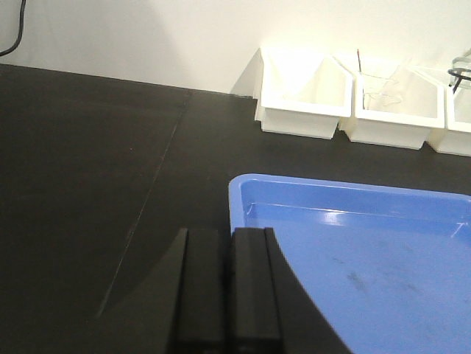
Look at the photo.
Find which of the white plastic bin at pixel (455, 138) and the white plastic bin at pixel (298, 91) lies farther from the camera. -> The white plastic bin at pixel (298, 91)
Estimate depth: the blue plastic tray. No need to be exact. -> About 38 centimeters
